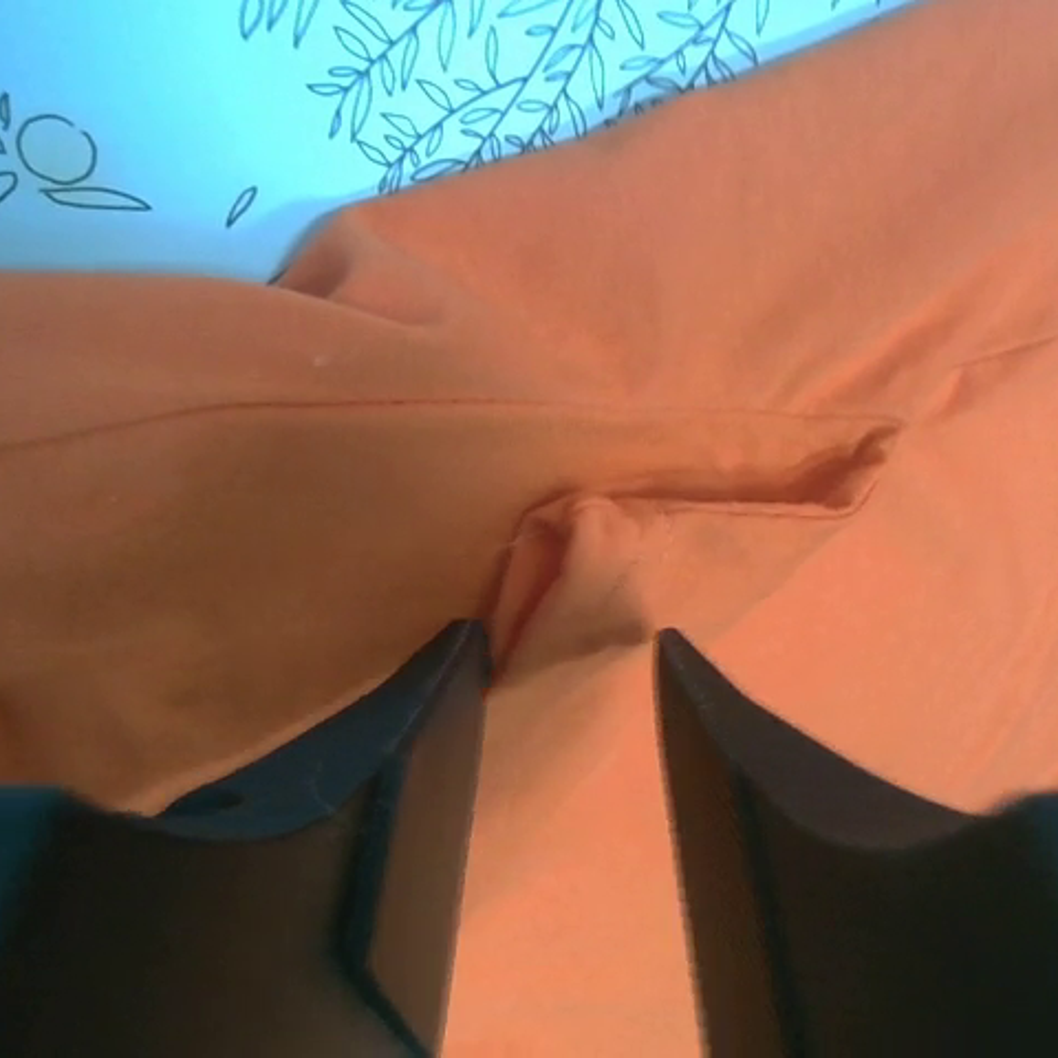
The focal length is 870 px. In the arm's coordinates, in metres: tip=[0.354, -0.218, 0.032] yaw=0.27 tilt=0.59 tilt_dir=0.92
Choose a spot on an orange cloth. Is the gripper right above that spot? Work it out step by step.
Orange cloth: pixel (869, 369)
Spot straight below the gripper: (562, 640)
Error right in the image ≈ 0.070 m
Error up in the image ≈ 0.036 m
Image right, in the arm's axes = (cos(yaw), sin(yaw)) = (cos(0.27), sin(0.27)) = (0.964, 0.267)
Image up, in the arm's axes = (-sin(yaw), cos(yaw)) = (-0.267, 0.964)
Move = error right × image right + error up × image up = 0.070 × (0.964, 0.267) + 0.036 × (-0.267, 0.964) = (0.058, 0.053) m
New position = tip + move = (0.354, -0.218) + (0.058, 0.053) = (0.412, -0.165) m
Distance to move = √(0.058² + 0.053²) = 0.079 m
Lined up (within 0.02 m)? 0.079 ≥ 0.02, so no
